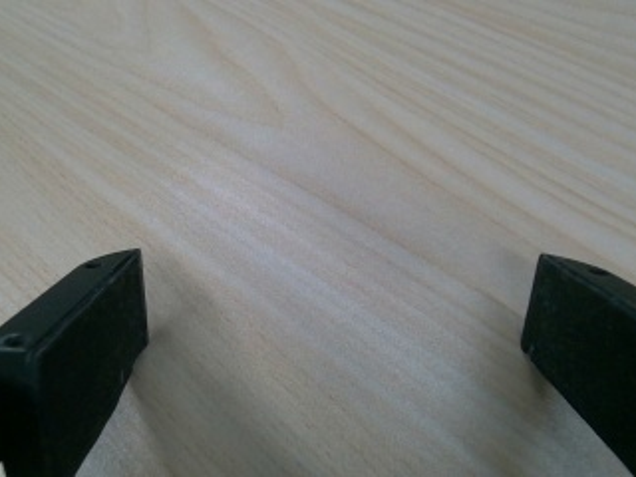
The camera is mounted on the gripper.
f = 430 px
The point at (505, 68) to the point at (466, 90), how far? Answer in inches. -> 0.7 inches
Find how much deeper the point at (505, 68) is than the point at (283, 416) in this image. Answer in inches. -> 2.1 inches
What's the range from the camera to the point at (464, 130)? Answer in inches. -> 5.2 inches
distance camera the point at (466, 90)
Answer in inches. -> 5.5 inches
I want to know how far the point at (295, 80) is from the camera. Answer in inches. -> 5.5 inches
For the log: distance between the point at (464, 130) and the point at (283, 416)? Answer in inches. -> 3.8 inches
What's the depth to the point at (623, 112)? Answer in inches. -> 5.5 inches
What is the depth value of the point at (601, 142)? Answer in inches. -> 5.2 inches
